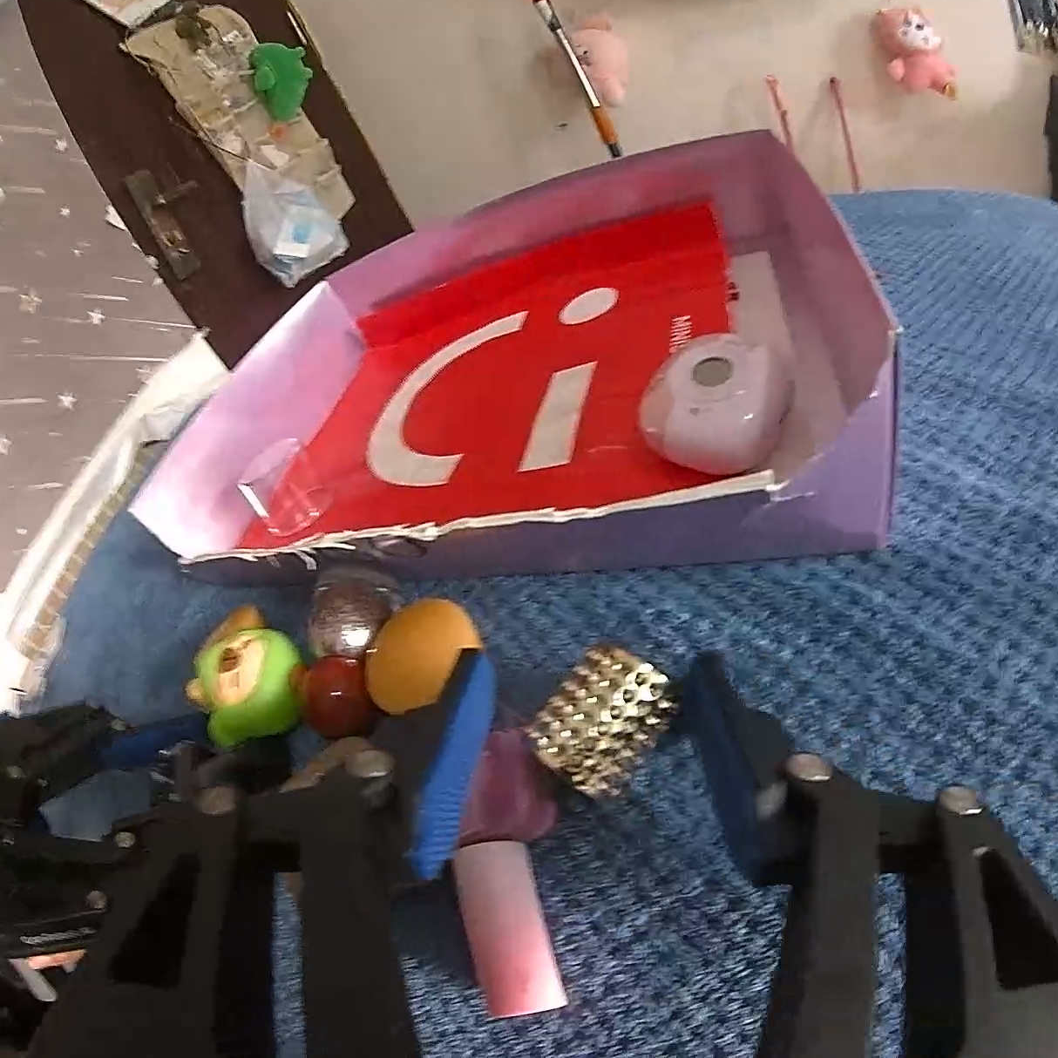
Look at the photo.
Input: Which is nearest the camera out of the gold studded block and the pale pink rounded gadget at (714, 406)?
Output: That would be the gold studded block.
Input: Exceeds 0.98 centimeters in width: the gold studded block? Reply YES or NO.
Output: YES
